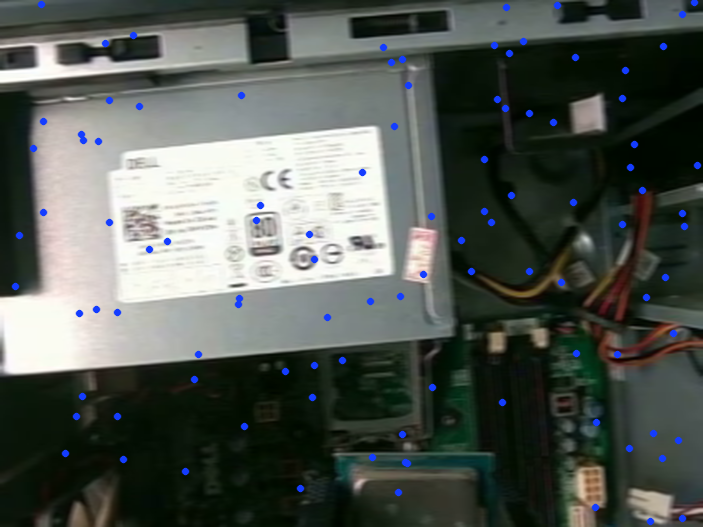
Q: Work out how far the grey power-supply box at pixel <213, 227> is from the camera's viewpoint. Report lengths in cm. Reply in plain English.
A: That's 18.1 centimeters.
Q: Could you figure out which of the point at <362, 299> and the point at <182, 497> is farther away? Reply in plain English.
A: The point at <182, 497>, by depth.
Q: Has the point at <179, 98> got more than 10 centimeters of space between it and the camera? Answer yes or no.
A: Yes.
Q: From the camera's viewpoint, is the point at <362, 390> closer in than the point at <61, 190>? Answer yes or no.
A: No.
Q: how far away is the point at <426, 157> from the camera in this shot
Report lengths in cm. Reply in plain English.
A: 18.0 centimeters or so.
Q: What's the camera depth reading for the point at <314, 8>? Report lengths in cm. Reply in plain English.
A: The camera is 17.1 centimeters from the point at <314, 8>.
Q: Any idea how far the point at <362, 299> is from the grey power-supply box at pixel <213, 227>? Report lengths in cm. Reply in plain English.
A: They're about 4.6 centimeters apart.
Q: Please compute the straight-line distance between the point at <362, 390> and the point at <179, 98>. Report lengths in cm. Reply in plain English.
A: I'd say 18.7 centimeters.
